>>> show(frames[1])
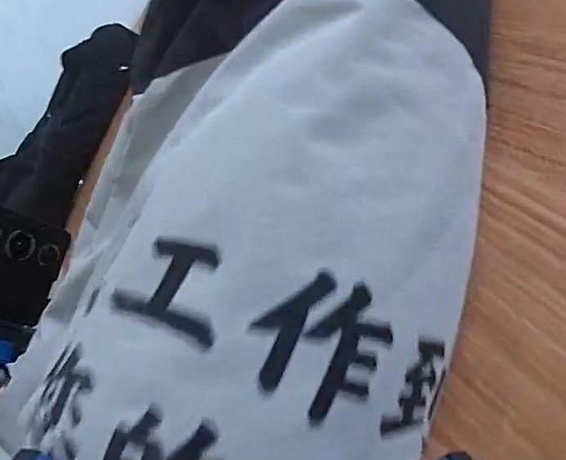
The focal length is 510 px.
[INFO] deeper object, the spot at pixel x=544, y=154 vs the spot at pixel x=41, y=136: spot at pixel x=41, y=136
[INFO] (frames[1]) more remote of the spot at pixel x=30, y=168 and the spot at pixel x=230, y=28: spot at pixel x=30, y=168
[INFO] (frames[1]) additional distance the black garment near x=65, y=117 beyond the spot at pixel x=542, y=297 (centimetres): 60
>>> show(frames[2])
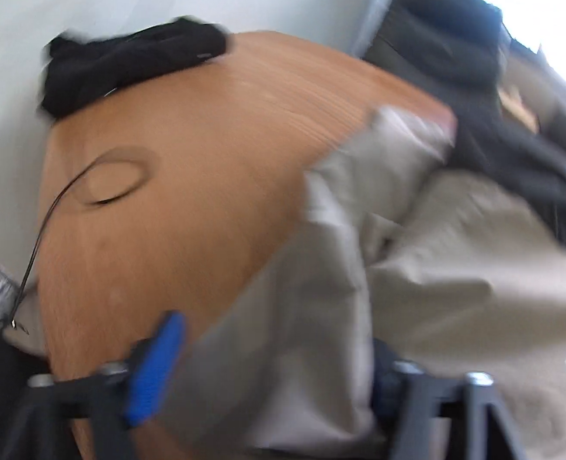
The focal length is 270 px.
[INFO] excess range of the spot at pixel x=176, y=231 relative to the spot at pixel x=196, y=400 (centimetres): 7
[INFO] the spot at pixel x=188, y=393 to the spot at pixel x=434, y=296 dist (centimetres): 13
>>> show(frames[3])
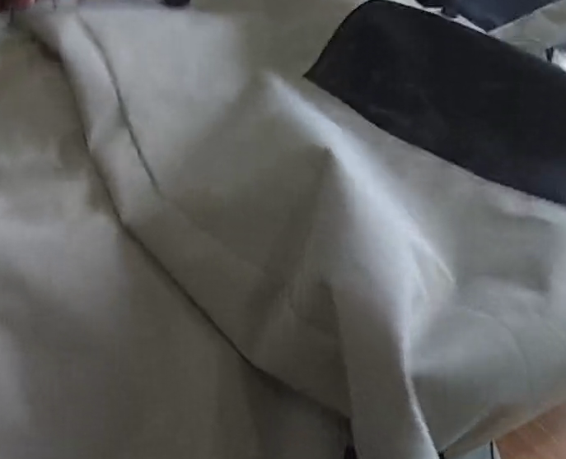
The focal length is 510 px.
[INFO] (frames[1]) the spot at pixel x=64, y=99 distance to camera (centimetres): 76
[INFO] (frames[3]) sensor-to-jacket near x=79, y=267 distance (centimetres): 17
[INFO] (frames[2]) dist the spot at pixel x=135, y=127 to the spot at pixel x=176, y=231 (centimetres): 18
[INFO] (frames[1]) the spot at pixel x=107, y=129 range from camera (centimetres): 75
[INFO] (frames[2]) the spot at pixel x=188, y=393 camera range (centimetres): 12
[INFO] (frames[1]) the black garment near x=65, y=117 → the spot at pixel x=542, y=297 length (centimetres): 75
